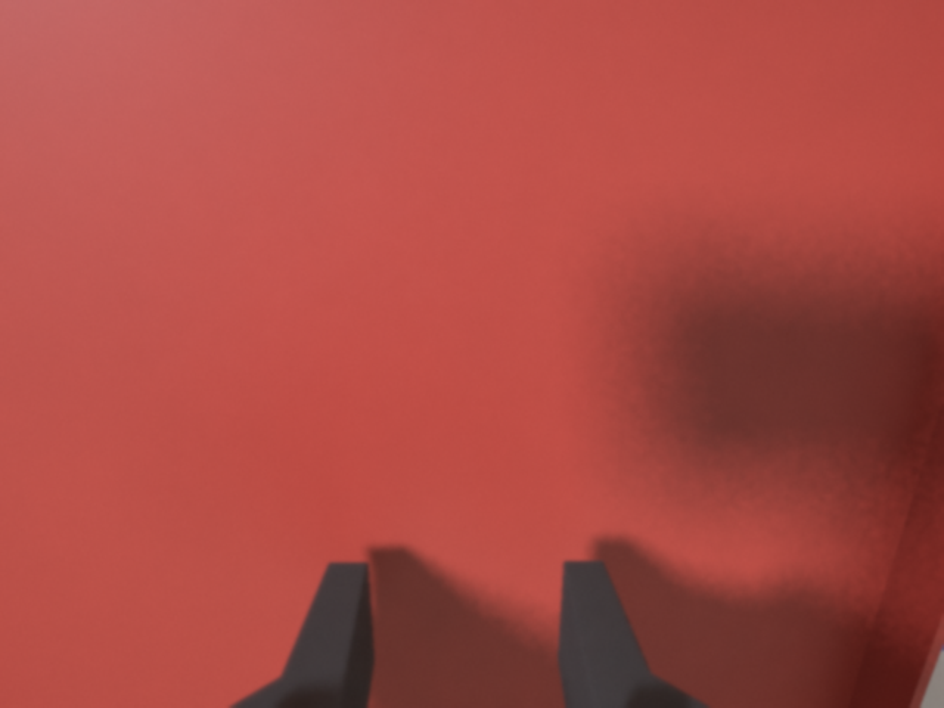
how much to nudge the hand left or right for pixel (x=844, y=704)
Give it in millimetres. Positive means right. -> 78
How deep is the tray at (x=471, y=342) relative to the fingertips, in the gripper's pointing direction? Give it in millimetres. -> 9
What move in the plane perpendicular to the gripper's axis makes the tool tip face the tray head-on? Give it in millimetres. Use signs: + is right and down. -> 1, -39
Tell me the along-axis distance from the gripper's tips to pixel (x=918, y=220). Give it in millimetres. -> 18
Determine the left-right offset of pixel (x=918, y=220) from the fingertips. Give it in millimetres. Use signs: + is right. -> 64
